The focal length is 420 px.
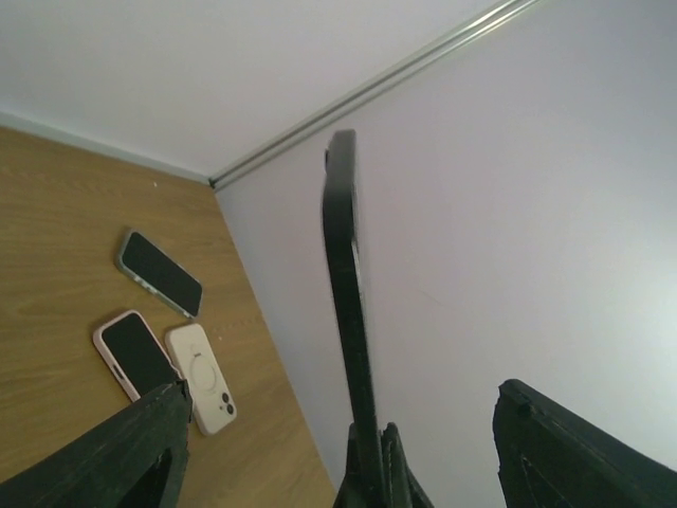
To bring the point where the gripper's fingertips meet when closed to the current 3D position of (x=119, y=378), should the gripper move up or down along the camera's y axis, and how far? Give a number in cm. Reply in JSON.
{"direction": "down", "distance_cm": 10.1}

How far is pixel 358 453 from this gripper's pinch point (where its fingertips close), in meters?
0.062

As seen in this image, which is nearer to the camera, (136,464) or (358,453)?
(136,464)

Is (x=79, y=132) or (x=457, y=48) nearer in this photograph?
(x=79, y=132)

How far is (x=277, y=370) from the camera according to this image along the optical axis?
78.6cm

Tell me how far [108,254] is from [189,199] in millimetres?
255

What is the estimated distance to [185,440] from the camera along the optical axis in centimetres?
9.7

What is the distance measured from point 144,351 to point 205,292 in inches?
7.62

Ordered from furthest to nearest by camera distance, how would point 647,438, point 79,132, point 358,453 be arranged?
point 647,438 > point 79,132 > point 358,453

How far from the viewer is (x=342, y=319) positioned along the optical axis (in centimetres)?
10.3

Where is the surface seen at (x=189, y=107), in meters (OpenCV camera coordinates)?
(-0.231, -0.237, 0.648)

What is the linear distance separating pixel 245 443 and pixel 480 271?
0.493m

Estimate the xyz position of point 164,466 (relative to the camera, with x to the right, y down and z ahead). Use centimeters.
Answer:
(-3.6, 4.3, 8.5)

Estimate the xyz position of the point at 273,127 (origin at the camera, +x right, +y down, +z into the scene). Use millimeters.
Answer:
(-126, -259, 822)

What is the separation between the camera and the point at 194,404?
0.544 meters

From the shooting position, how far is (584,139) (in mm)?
704

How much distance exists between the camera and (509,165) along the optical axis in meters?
0.742

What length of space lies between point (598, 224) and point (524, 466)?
743 mm

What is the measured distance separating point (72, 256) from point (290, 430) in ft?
1.503

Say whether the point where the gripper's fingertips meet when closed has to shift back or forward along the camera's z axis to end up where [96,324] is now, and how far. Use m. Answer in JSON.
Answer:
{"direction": "forward", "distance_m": 0.381}

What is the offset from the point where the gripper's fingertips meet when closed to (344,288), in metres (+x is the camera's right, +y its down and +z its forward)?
(0.001, -0.027, 0.003)

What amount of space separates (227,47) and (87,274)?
13.64 inches

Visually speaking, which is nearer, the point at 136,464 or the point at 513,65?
the point at 136,464

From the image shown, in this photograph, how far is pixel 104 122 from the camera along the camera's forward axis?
0.596 meters

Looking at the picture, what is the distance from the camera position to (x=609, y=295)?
690 millimetres

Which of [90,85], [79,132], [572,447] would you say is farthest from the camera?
[79,132]

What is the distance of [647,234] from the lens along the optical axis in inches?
26.45
